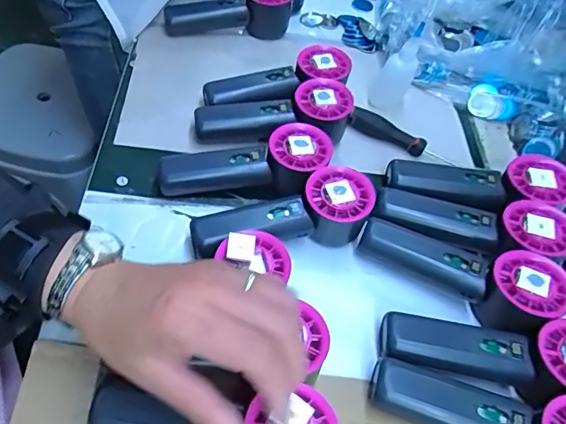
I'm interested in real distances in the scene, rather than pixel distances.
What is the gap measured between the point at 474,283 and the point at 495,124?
10.27 inches

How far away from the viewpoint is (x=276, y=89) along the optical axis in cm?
50.9

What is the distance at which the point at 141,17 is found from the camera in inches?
23.89

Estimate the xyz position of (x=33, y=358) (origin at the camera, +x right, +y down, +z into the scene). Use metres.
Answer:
(-0.182, 0.107, 0.344)

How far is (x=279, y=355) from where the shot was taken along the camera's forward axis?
26.1cm

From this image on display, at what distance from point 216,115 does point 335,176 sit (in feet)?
0.45

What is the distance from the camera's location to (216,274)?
28.9 centimetres

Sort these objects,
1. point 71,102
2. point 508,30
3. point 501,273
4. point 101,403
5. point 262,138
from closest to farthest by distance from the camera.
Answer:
point 101,403
point 501,273
point 262,138
point 508,30
point 71,102

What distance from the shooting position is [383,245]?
0.44 metres

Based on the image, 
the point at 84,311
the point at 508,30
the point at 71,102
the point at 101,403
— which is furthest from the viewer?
the point at 71,102

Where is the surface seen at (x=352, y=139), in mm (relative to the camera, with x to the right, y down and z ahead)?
(73, -80, 552)

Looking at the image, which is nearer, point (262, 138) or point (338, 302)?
point (338, 302)

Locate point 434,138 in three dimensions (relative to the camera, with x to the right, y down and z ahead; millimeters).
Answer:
(176, -89, 616)

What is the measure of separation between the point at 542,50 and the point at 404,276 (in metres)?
0.37

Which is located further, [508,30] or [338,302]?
[508,30]

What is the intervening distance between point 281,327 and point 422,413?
0.524ft

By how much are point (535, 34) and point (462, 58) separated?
0.09 meters

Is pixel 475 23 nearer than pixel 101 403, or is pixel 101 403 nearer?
pixel 101 403

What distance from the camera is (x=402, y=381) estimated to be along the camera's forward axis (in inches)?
14.77

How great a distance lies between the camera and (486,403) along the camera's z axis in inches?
14.67

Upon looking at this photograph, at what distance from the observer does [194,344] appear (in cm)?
25.5

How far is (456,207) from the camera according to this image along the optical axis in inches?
18.66

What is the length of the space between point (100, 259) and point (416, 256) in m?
0.26
